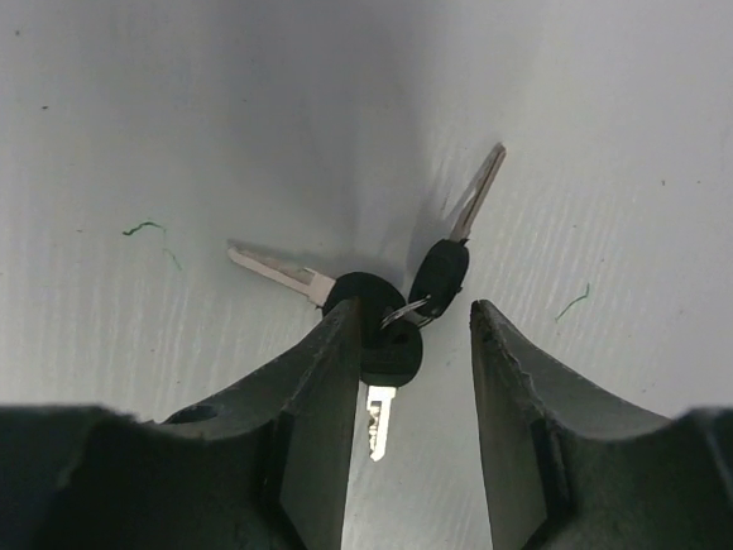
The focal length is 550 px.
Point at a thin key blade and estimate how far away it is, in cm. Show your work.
Location: (488, 171)
Edges: (455, 240), (501, 144)
Apparent size = sqrt((501 - 455)^2 + (240 - 144)^2) = 106 px
Actual size ≈ 3.2 cm
Depth = focal length * actual size / apparent size = 550 * 3.2 / 106 = 16.6 cm
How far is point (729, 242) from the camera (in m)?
0.190
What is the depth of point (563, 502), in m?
0.057
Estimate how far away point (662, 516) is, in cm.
3.9
